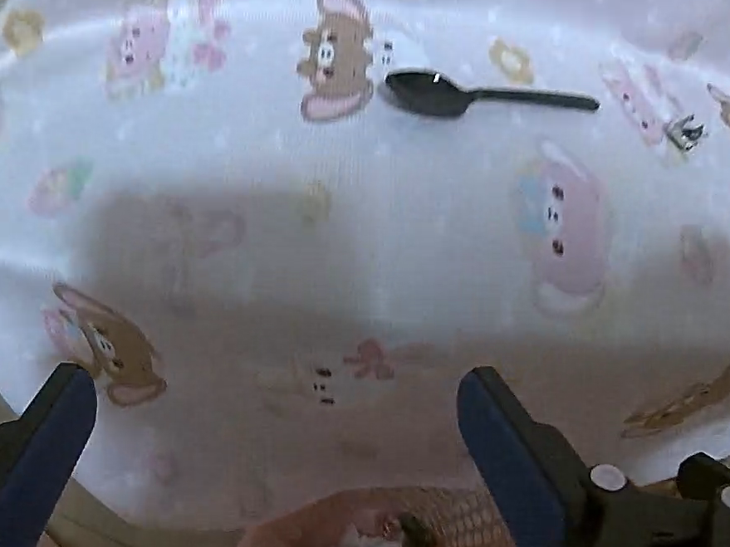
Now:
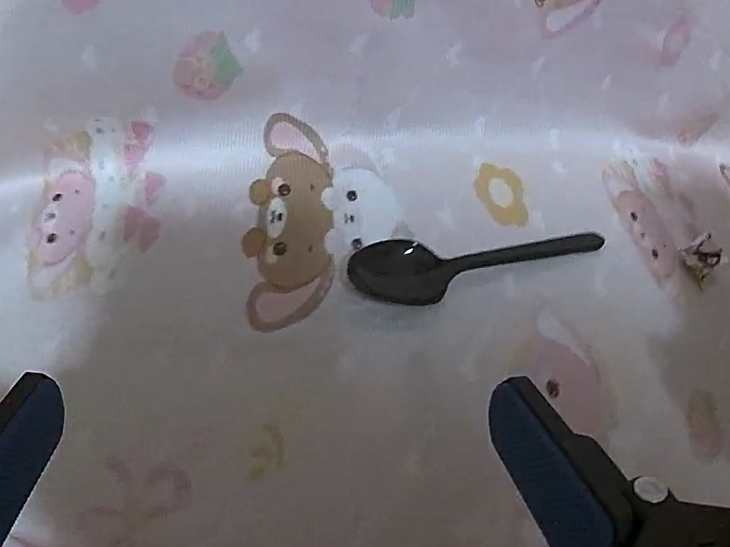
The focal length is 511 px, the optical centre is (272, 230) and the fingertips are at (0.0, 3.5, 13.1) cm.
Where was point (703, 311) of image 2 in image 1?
[689, 172]
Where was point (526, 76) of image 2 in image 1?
out of view
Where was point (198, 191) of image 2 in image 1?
[260, 32]
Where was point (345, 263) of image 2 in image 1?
[382, 85]
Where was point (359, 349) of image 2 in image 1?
[394, 141]
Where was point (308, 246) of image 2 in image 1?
[352, 72]
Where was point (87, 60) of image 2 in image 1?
out of view
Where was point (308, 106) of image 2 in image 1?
out of view
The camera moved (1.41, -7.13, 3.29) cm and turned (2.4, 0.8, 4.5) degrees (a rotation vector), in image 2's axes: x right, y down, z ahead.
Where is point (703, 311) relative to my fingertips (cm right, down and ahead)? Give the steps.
Match in image 1: (689, 172)
Lens distortion: too large to triangulate
Depth ≈ 16.1 cm
Right of the camera ≈ 18.7 cm
Down from the camera ≈ 3.5 cm
From the fingertips = (right, down, depth) − fingertips = (18.7, 3.5, 16.1) − (0.0, 3.5, 13.1) = (18.7, 0.0, 3.0) cm
Between the fingers? no
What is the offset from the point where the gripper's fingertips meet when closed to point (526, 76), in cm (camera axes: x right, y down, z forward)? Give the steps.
Match in image 1: out of view, so can't triangulate
Depth ≈ 20.1 cm
Right of the camera ≈ 11.3 cm
Down from the camera ≈ -6.9 cm
From the fingertips = (right, down, depth) − fingertips = (11.3, -6.9, 20.1) − (0.0, 3.5, 13.1) = (11.3, -10.4, 7.0) cm
Between the fingers? no
